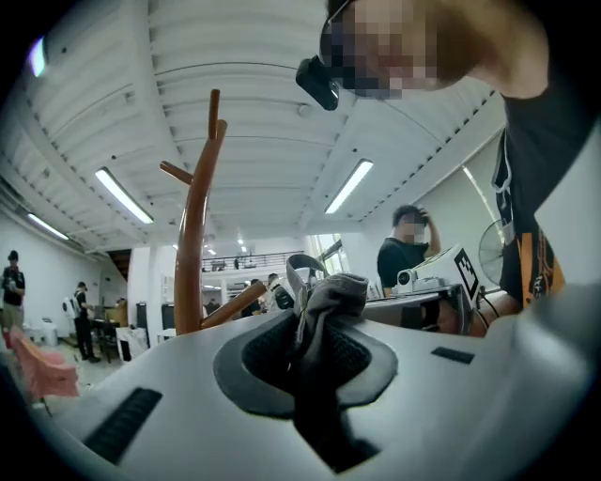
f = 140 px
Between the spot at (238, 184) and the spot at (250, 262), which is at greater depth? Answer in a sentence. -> The spot at (250, 262) is the more distant one.
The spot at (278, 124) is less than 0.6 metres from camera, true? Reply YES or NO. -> NO
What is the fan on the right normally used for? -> It is used to move air and keep people cool.
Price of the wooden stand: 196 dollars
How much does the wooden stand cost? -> 196 dollars
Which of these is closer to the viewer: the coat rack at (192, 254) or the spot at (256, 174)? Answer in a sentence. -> That's the coat rack at (192, 254).
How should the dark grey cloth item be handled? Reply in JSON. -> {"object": "dark grey cloth item", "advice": "Grip a fold of the fabric gently and lift slowly so it doesn't snag."}
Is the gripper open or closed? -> Can't tell for sure
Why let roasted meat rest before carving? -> Resting helps the meat hold on to its juices when it is cut.
